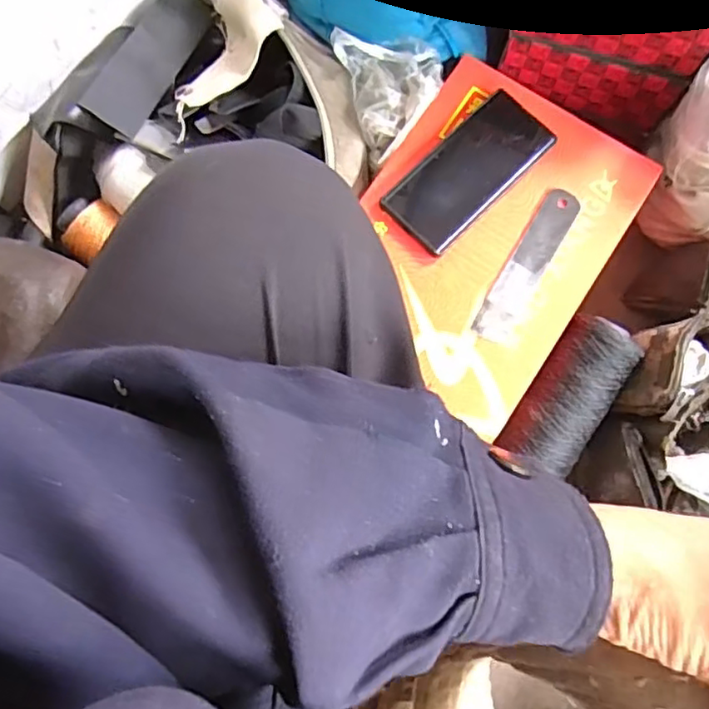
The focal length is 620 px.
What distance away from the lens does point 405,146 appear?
1.830 feet

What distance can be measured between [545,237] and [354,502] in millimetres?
422

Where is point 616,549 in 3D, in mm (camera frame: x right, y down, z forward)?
(97, 73, 230)

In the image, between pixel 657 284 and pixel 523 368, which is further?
pixel 657 284

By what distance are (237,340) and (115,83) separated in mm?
383

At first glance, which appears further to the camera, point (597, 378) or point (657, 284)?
point (657, 284)

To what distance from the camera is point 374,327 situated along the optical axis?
0.297 m

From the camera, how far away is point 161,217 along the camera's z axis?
0.262 metres

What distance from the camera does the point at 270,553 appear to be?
0.176 meters

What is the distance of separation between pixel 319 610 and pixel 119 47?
53.2 centimetres

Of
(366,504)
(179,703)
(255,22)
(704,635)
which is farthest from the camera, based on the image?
(255,22)

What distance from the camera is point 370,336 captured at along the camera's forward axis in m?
0.295

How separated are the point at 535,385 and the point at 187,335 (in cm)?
39.1

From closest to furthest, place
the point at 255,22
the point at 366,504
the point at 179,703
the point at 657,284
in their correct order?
the point at 179,703 → the point at 366,504 → the point at 255,22 → the point at 657,284

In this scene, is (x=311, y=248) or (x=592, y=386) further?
(x=592, y=386)

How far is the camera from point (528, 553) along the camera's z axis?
22.0 cm

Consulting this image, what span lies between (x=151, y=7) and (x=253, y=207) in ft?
1.349

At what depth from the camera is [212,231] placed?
254 millimetres

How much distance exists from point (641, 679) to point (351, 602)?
156mm

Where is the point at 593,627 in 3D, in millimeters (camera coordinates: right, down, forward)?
(88, 100, 228)

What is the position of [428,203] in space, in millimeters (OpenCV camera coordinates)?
(65, -134, 550)

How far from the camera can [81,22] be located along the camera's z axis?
56.2 centimetres

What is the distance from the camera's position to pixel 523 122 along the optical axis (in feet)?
1.822
